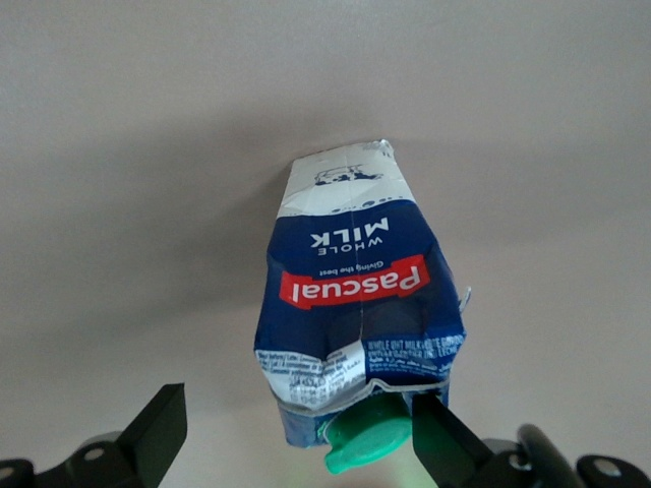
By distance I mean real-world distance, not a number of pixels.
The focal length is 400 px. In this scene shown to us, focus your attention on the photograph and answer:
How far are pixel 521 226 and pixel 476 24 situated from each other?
0.156 meters

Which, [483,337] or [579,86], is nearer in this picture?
[579,86]

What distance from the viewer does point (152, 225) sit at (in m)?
0.301

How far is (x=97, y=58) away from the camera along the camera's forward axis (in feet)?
0.818

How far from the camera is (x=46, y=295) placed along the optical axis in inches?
12.72

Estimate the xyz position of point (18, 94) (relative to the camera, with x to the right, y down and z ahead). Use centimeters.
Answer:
(-20.3, -10.0, 25.6)

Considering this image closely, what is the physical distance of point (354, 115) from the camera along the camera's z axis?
0.273 metres

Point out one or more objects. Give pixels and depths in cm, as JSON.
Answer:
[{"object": "green cap", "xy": [364, 435], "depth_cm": 12.3}, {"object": "bare brown table", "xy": [131, 153], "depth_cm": 27.7}, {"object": "milk carton", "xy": [356, 326], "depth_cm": 11.6}]

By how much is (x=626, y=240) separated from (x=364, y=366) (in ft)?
1.074

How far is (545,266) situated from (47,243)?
1.337 feet

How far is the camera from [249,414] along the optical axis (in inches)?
15.57

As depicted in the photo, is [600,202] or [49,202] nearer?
[49,202]

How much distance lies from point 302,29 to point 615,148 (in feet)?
0.807

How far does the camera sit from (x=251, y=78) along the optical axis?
0.260m

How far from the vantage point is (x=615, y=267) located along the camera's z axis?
0.341m

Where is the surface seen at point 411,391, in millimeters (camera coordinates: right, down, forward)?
(26, 46, 124)

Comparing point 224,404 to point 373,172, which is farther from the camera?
point 224,404

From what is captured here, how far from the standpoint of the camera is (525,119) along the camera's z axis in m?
0.281
